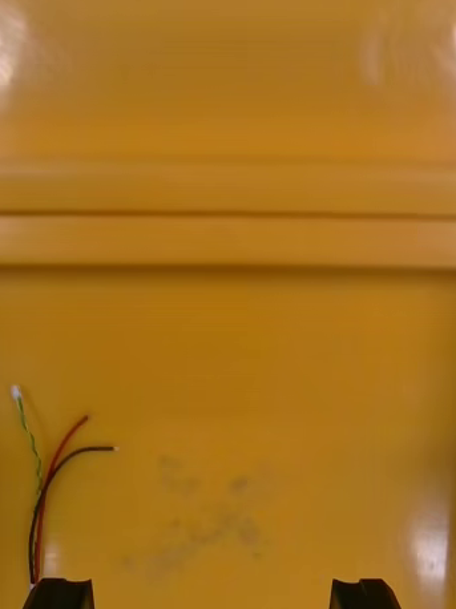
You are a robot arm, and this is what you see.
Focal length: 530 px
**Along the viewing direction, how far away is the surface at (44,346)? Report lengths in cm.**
23.8 centimetres

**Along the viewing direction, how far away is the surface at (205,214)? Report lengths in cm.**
16.6 centimetres

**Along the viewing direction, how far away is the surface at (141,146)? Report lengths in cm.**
22.3 centimetres

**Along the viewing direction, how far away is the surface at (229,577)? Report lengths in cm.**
26.5 centimetres

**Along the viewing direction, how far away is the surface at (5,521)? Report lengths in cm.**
25.5 centimetres

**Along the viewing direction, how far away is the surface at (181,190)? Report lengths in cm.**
16.4 centimetres

